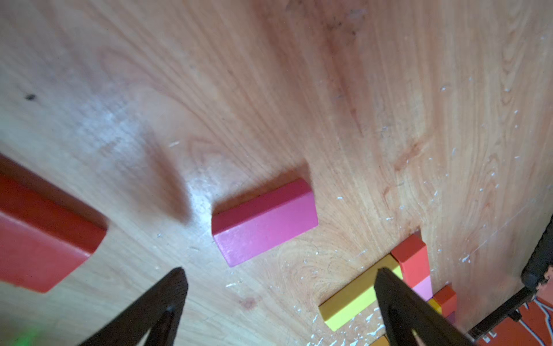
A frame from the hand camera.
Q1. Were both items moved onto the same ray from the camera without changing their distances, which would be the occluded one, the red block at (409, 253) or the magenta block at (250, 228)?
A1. the red block

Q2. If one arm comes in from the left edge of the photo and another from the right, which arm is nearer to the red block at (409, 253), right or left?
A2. right

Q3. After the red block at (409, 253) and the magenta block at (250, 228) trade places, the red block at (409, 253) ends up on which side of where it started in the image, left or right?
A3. left

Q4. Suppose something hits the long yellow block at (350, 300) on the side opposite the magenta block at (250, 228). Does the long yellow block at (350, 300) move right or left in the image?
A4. left

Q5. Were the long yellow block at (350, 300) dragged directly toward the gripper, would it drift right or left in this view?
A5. left

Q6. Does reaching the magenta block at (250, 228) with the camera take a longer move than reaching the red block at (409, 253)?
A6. no

